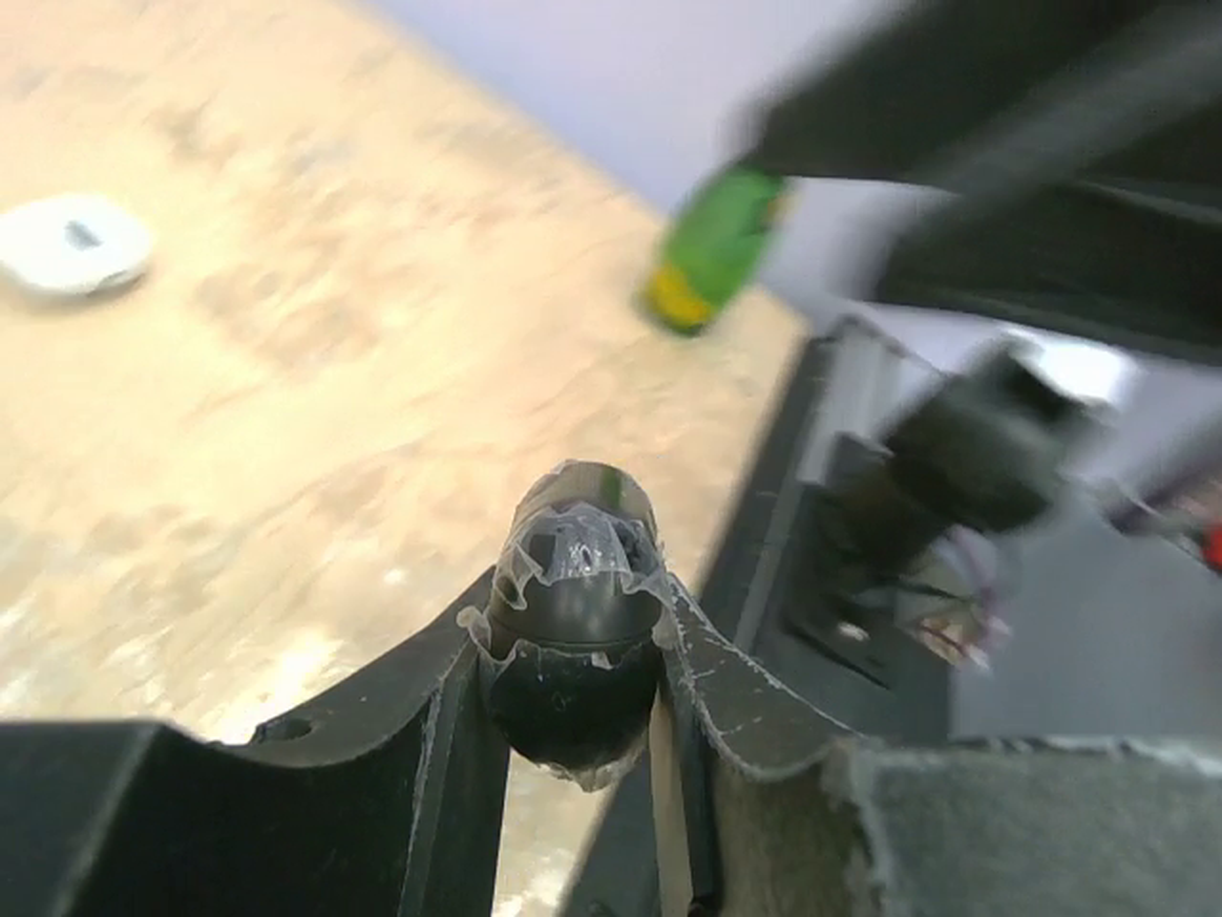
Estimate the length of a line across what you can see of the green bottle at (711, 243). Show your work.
True size ~ 6.5 cm
Opposite edges: (672, 224), (757, 267)
Size in pixels = sqrt((757 - 672)**2 + (267 - 224)**2) = 95 px
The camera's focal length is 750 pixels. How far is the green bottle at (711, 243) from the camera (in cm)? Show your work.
Distance = focal length * true size / size in pixels = 750 * 6.5 / 95 = 51.3 cm
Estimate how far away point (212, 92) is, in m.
0.471
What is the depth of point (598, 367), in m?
0.475
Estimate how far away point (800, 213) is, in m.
0.654
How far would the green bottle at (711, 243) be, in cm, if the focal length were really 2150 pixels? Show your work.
Distance = focal length * true size / size in pixels = 2150 * 6.5 / 95 = 147.1 cm
